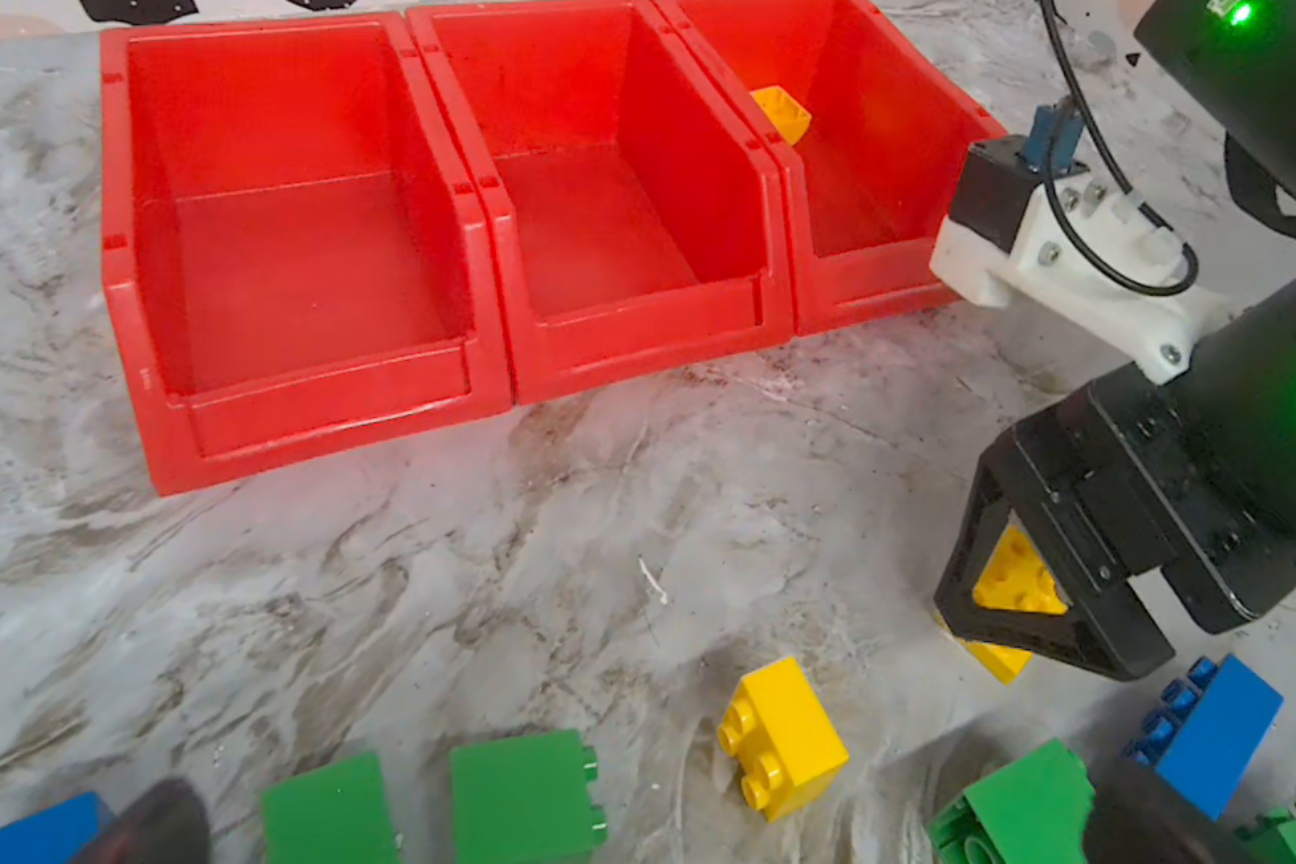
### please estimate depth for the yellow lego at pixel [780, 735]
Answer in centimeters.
26.0

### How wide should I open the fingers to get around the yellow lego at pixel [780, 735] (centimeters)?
3.1

